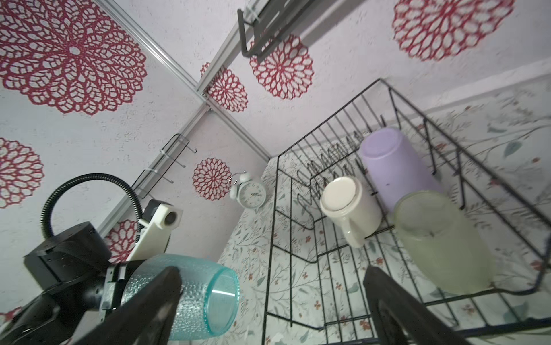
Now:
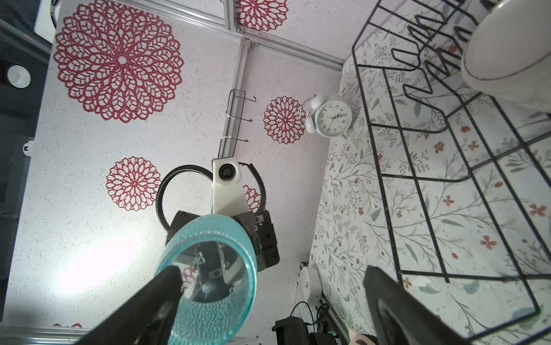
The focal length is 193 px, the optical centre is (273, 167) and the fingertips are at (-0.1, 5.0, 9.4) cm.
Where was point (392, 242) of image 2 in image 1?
[265, 305]
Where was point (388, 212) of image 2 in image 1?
[269, 280]
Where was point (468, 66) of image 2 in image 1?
[323, 198]
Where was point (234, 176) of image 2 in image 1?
[173, 223]
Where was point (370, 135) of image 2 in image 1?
[273, 218]
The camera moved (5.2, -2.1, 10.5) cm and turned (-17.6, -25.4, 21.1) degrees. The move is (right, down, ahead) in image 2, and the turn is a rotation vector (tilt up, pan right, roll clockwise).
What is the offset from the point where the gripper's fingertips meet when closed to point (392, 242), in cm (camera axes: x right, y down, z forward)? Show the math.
Match in image 1: (265, 305)
Lens distortion: small, but non-square pixels can throw off triangulation
Depth by eye ≈ 21.9 cm
Right of the camera ≈ 13.5 cm
Down from the camera ≈ 7.9 cm
From the fingertips = (right, down, depth) - fingertips = (13.5, 7.9, 21.9) - (-0.1, 5.0, 9.4) = (13.6, 2.9, 12.5) cm
Between the fingers? no
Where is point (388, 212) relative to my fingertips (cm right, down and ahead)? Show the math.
Match in image 1: (269, 280)
Lens distortion: small, but non-square pixels can throw off triangulation
Depth by eye ≈ 23.5 cm
Right of the camera ≈ 14.0 cm
Down from the camera ≈ 5.1 cm
From the fingertips = (right, down, depth) - fingertips = (14.0, 5.1, 23.5) - (-0.1, 5.0, 9.4) = (14.1, 0.1, 14.1) cm
Between the fingers? no
